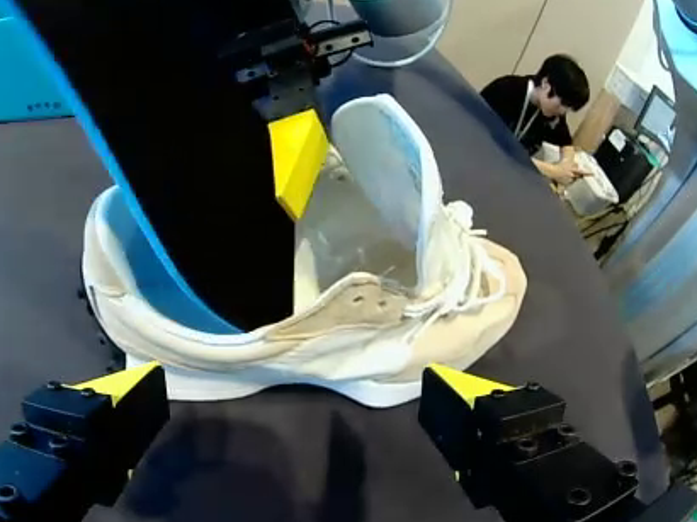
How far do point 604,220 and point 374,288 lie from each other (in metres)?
2.55

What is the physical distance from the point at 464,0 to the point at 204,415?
7.802ft

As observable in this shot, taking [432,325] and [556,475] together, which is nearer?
[556,475]

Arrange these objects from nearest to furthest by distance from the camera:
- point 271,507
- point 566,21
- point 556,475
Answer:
1. point 556,475
2. point 271,507
3. point 566,21

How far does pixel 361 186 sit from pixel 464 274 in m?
0.08

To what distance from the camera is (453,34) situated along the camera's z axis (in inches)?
74.21

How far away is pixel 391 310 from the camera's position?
0.15 meters

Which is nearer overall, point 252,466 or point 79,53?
point 79,53

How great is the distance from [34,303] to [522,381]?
38.2 cm

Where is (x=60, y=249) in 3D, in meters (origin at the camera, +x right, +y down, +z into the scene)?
(-0.222, -0.005, 0.214)

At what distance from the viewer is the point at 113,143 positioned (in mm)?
70

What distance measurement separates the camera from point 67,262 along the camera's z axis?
0.21m

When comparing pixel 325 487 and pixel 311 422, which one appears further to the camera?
pixel 311 422

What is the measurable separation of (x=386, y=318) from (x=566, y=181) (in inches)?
57.65

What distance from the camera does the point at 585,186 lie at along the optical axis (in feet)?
6.16

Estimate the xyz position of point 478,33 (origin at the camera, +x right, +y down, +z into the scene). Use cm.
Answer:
(89.4, -141.6, 186.5)

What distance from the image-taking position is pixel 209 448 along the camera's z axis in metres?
0.18

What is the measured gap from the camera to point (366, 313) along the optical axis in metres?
0.15

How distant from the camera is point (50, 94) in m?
0.27

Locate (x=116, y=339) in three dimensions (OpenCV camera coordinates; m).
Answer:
(-0.109, 0.040, 0.143)

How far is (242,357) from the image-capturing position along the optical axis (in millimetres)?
140

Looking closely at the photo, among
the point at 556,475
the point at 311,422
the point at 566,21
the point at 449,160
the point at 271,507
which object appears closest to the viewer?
the point at 556,475

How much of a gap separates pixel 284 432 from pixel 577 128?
318.3cm
